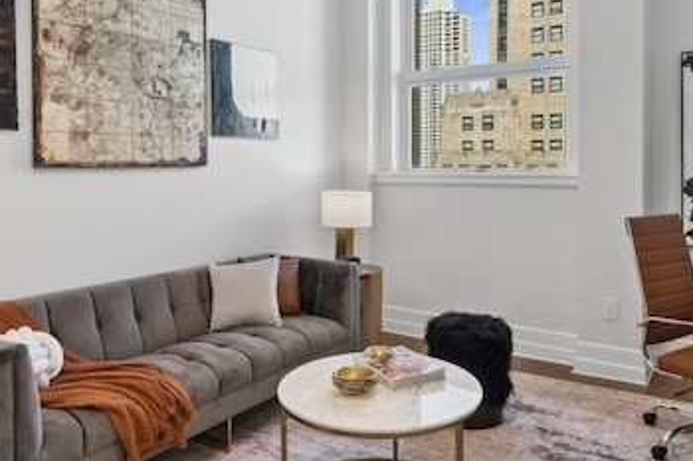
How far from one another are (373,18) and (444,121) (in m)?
1.00

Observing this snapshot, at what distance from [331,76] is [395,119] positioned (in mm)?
617

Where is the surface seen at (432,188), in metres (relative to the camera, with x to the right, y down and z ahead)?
(0.66, -0.33, 4.60)

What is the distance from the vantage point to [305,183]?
14.9ft

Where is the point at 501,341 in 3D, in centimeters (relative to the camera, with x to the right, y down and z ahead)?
(78, 55, 311)

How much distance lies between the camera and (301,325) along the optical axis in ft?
11.3

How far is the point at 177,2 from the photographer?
3338 mm

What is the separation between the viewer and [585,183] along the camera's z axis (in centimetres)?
383

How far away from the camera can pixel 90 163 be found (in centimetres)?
299

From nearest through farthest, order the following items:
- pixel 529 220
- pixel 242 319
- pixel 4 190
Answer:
pixel 4 190 → pixel 242 319 → pixel 529 220

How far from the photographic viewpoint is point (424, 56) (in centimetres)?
480

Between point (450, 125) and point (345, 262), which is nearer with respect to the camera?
point (345, 262)

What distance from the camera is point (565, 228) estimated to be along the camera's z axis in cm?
408

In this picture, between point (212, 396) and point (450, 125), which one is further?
point (450, 125)

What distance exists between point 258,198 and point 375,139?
123 centimetres

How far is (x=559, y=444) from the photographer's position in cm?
292

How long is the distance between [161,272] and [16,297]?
804 mm

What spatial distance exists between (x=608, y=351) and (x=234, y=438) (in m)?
2.31

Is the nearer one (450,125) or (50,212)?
(50,212)

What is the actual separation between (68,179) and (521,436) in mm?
2497

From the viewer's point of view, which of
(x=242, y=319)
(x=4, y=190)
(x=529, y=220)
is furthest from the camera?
(x=529, y=220)

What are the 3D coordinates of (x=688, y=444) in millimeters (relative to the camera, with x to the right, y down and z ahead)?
(1583, 978, 2885)

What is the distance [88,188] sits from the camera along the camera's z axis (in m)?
3.04
